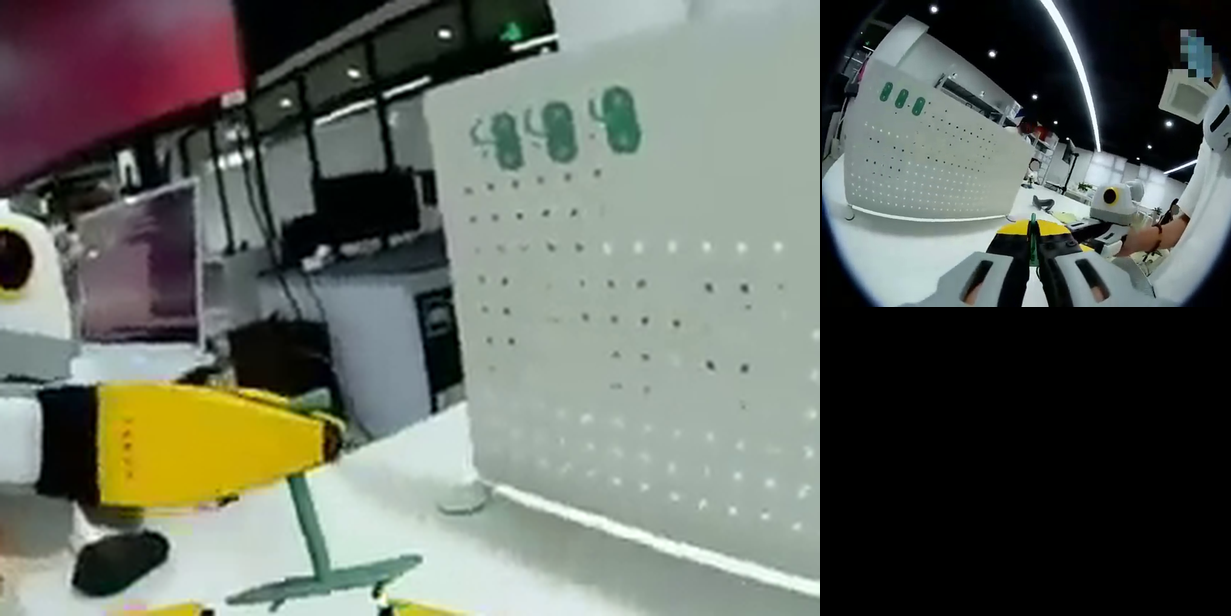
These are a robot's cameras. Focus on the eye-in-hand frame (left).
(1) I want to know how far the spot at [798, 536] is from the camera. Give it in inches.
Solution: 13.0in or so.
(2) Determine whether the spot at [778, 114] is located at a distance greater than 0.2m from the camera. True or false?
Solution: true
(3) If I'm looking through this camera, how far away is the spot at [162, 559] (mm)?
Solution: Somewhere near 489mm.
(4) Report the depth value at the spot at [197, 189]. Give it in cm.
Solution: 77.0cm, roughly.
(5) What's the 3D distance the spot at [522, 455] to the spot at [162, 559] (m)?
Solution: Around 0.340m, point to point.
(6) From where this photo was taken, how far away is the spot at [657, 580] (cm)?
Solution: Maybe 38.8cm.
